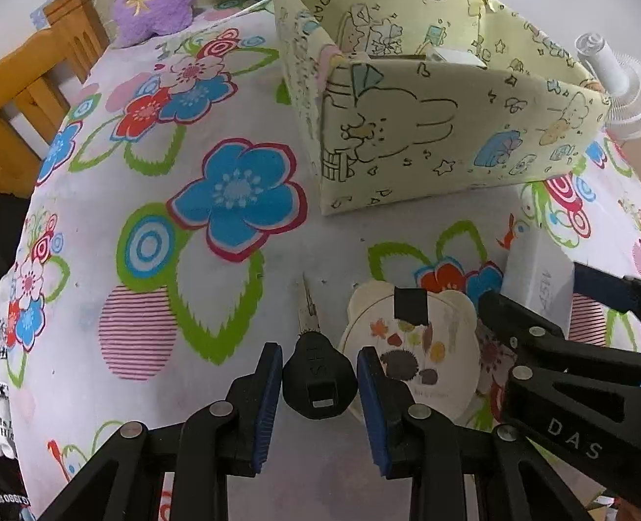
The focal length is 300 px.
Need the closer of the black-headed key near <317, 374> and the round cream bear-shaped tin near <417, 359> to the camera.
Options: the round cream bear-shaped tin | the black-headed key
the black-headed key

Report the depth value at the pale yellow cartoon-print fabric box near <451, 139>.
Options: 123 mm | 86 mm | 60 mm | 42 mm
123 mm

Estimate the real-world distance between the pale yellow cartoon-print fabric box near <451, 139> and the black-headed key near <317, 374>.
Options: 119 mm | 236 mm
119 mm

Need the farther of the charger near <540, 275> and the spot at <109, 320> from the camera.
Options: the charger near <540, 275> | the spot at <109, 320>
the spot at <109, 320>

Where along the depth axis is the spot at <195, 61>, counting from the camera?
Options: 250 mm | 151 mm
250 mm

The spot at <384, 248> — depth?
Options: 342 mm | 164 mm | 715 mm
164 mm

